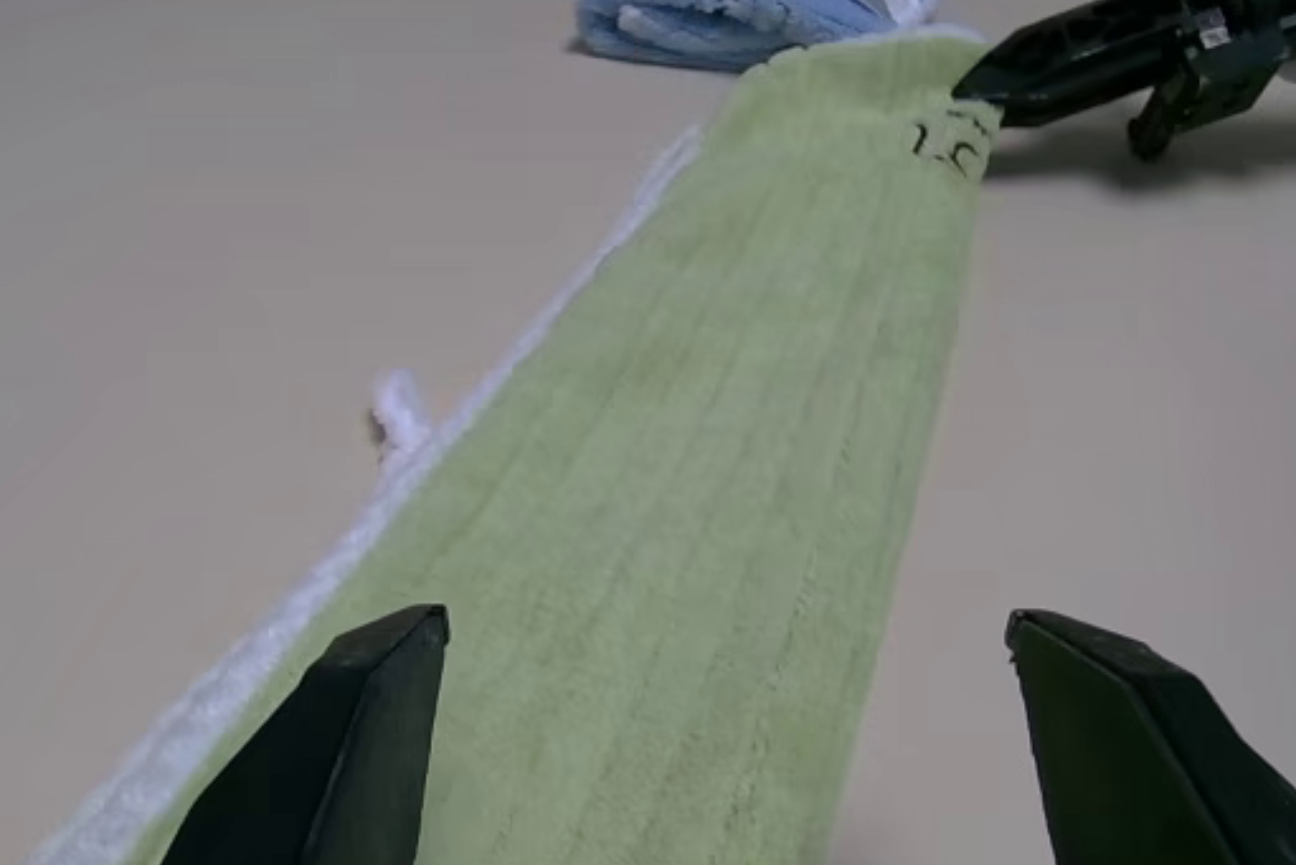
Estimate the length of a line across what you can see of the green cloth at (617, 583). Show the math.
Real size: about 10.1 cm
Edges: (391, 524), (872, 651)
Size in the image = sqrt((872 - 391)^2 + (651 - 524)^2) = 497 px
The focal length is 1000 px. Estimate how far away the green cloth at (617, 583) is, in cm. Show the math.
Distance from the camera = focal length * real size / size in the image = 1000 * 10.1 / 497 = 20.3 cm
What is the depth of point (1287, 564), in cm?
21.3
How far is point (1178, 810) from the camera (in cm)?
8.2
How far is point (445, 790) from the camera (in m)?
0.168
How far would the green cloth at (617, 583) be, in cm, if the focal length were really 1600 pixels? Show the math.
Distance from the camera = focal length * real size / size in the image = 1600 * 10.1 / 497 = 32.5 cm
